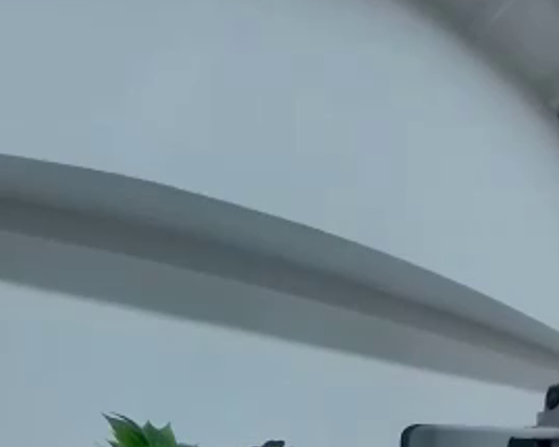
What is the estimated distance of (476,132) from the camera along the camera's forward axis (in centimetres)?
92.0

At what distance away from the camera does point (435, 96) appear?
0.893 m

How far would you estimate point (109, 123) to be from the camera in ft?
1.478

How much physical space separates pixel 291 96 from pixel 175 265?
0.390 meters

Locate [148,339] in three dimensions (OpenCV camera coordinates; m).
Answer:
(-0.217, 0.187, 0.465)

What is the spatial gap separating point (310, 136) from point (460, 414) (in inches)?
29.63

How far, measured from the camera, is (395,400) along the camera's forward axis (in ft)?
1.992

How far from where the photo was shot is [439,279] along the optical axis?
0.593m

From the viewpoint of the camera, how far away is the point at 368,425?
0.557m

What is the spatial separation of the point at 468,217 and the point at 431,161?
0.149 metres

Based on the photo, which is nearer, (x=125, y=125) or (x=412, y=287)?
(x=125, y=125)

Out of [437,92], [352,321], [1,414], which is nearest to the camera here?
[1,414]

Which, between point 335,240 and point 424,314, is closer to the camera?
point 335,240

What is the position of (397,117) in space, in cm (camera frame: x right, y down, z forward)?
(27.3, -25.1, 74.6)

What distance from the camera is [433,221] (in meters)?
0.628

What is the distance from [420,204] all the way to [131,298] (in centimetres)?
57.4

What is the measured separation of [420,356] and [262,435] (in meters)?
0.429

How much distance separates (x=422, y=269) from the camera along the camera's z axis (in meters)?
0.565

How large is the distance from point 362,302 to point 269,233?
28.7 cm

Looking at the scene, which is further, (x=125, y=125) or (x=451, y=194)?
(x=451, y=194)

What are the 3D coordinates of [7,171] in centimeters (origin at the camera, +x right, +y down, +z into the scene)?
(-40.2, -10.7, 38.8)

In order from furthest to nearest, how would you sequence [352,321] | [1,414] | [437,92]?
[437,92], [352,321], [1,414]

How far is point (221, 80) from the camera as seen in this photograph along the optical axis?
1.907ft
